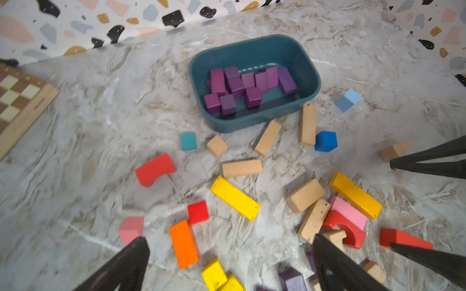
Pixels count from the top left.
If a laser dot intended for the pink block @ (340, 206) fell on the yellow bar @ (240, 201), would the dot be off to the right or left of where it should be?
Left.
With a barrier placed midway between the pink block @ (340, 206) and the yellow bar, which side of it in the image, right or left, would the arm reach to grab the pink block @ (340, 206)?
Right.
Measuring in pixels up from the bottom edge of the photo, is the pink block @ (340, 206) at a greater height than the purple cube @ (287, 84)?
No.
